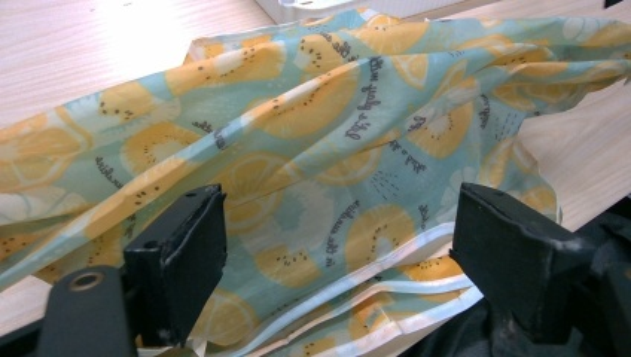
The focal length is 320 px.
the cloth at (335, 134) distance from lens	0.142 meters
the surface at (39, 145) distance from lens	0.109 meters
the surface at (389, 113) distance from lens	0.146 meters
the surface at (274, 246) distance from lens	0.148 meters
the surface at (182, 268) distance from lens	0.070 meters
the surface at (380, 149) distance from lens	0.158 meters
